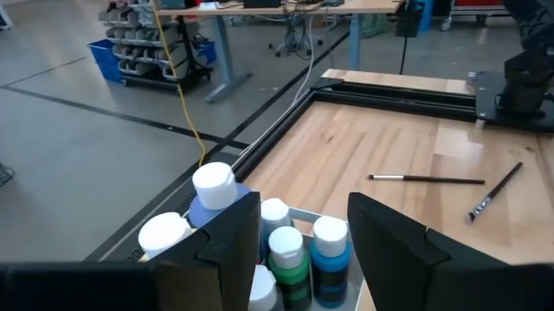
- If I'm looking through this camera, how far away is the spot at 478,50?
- 304.4 cm
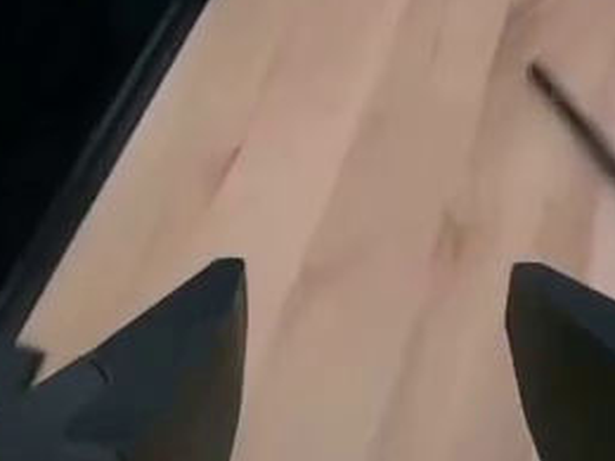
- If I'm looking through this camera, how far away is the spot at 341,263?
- 27.5 cm
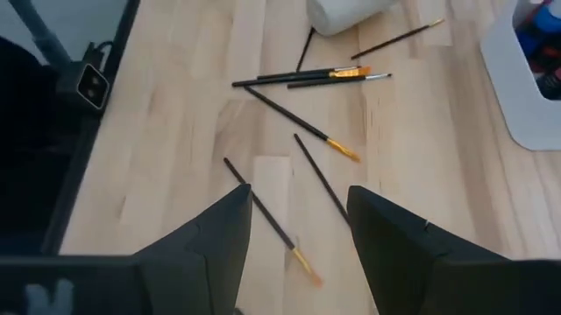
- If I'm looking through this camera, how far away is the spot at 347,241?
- 30.3 cm
